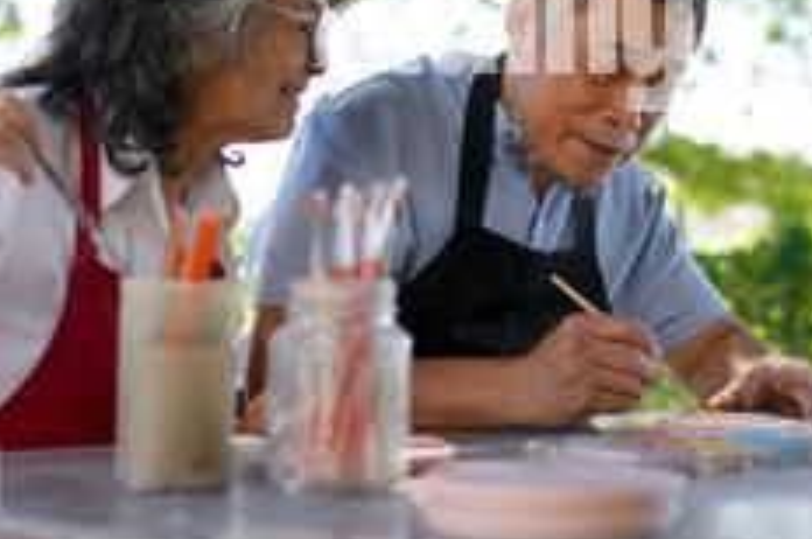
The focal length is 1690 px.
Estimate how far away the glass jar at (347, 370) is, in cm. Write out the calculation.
Endpoints: (338, 280), (338, 491)
True size ≈ 18.1 cm
Size in the image = 491 − 280 = 211 px
Distance = focal length × true size ÷ size in the image = 1690 × 18.1 ÷ 211 = 145.0 cm
